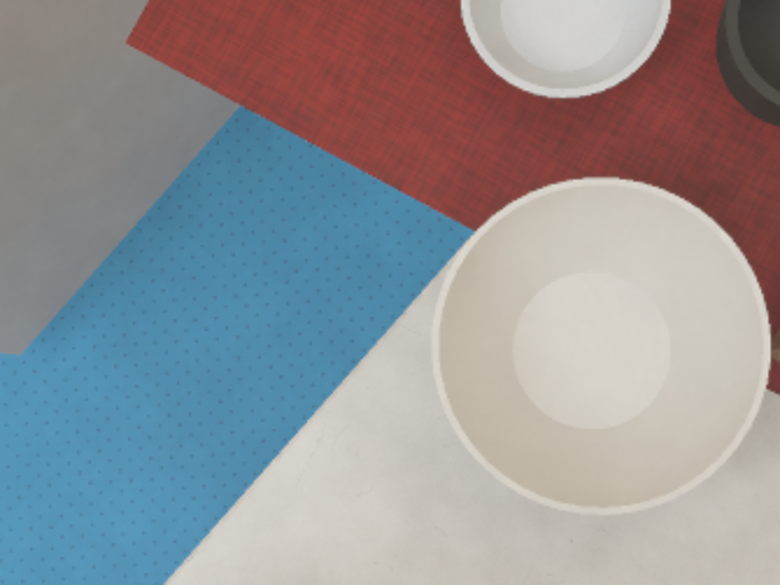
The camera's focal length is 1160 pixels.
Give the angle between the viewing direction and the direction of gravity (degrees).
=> 8°
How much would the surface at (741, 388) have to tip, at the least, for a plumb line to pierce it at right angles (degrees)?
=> 62°
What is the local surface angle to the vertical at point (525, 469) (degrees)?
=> 30°
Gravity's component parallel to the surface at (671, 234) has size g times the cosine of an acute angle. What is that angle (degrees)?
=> 33°
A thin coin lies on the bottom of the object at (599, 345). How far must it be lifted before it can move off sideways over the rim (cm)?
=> 4.4 cm
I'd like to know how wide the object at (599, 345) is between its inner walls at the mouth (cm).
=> 12.8 cm
